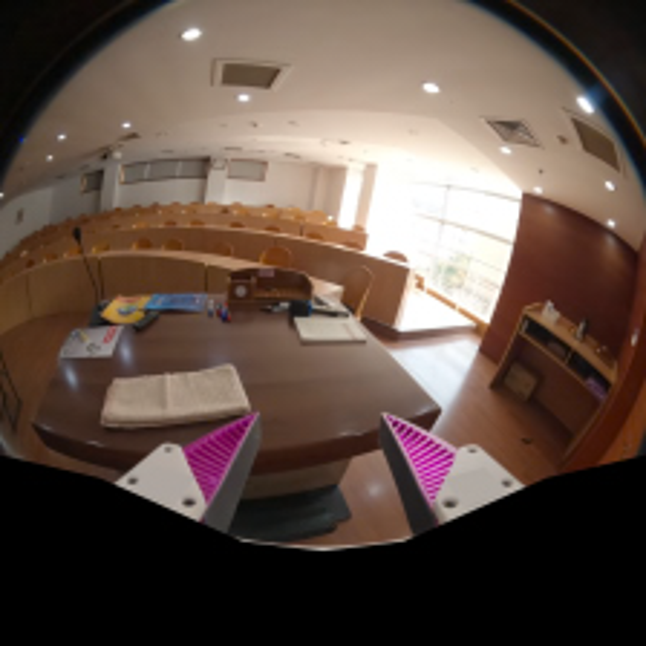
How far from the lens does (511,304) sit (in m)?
2.77

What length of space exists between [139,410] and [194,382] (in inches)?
6.94

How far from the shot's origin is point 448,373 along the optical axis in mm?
2625

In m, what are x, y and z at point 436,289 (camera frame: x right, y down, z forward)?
(2.385, -0.679, 4.909)

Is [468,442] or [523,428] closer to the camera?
[468,442]

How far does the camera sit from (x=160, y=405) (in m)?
0.47

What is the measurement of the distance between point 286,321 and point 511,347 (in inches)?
105.40

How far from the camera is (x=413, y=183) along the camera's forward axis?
5.00 metres

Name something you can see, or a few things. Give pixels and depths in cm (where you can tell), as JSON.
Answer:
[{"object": "pale folded towel", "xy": [177, 396], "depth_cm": 51.3}, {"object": "round brown table", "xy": [289, 390], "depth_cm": 64.5}, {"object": "cabinet", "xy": [560, 333]}]

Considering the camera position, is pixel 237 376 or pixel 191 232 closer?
pixel 237 376

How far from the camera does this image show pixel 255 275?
1145 mm

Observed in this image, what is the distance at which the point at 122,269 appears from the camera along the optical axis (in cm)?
222.1

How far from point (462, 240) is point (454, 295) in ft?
3.67

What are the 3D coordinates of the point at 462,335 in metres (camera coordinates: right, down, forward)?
(2.294, 0.228, 3.705)

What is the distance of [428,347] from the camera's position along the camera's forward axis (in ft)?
10.29

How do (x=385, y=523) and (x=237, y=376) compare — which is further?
(x=385, y=523)

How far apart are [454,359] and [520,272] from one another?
1.55 m

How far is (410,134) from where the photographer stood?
2220 mm
